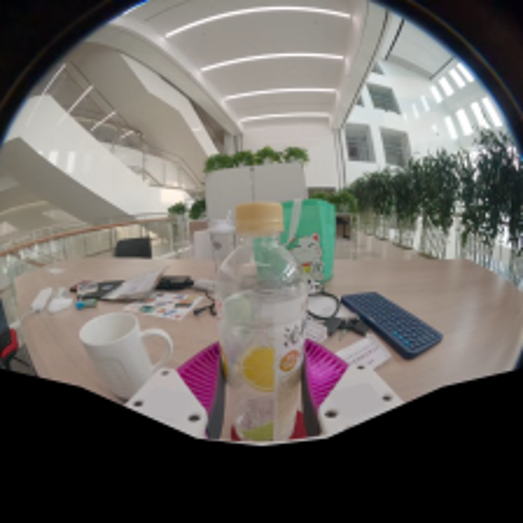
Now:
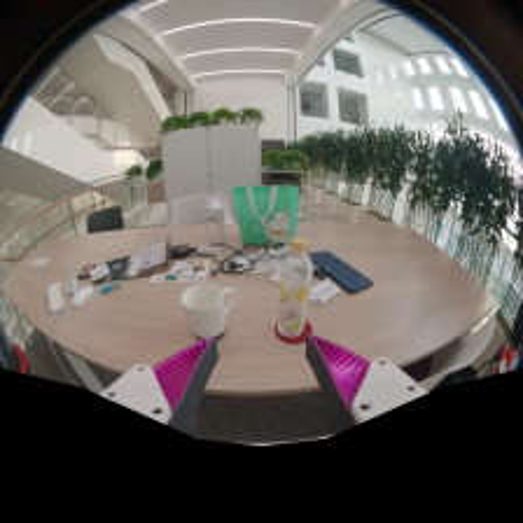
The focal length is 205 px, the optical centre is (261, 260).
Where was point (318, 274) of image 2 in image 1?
[356, 326]
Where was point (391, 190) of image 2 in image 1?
[442, 226]
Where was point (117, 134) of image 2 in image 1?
[166, 172]
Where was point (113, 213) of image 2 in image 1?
[142, 243]
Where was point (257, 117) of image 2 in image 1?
[302, 157]
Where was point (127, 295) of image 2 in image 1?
[93, 316]
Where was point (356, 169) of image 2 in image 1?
[405, 209]
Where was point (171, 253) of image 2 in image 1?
[161, 283]
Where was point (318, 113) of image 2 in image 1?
[365, 157]
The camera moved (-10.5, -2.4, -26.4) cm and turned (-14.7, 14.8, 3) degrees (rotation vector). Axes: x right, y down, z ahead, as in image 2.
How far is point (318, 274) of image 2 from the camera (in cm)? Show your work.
Match in image 1: (356, 326)
Lens distortion: too large to triangulate
Depth by eye ≈ 67.2 cm
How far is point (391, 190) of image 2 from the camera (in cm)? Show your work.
Match in image 1: (442, 226)
Lens distortion: too large to triangulate
Depth by eye ≈ 238.4 cm
